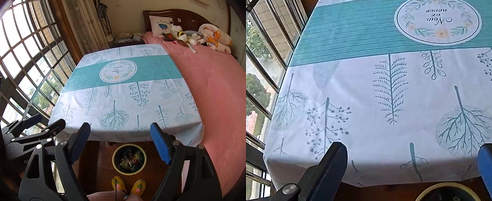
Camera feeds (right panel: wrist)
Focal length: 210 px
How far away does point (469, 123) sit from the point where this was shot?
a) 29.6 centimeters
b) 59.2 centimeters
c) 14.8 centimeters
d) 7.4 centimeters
a
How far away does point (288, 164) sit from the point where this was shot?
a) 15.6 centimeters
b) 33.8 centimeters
b
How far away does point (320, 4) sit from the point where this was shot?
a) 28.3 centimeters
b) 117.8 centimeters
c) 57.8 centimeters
c
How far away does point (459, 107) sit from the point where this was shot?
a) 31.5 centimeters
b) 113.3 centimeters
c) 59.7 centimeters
a
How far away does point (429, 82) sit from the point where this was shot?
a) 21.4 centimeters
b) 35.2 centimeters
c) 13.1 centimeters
b
